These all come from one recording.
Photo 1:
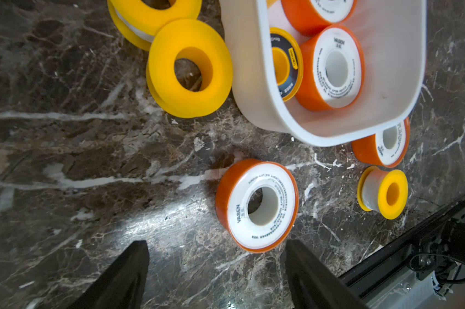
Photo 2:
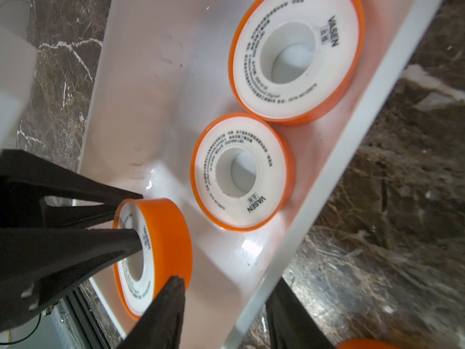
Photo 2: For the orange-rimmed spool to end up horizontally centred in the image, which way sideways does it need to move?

Right

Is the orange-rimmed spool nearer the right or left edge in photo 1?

Right

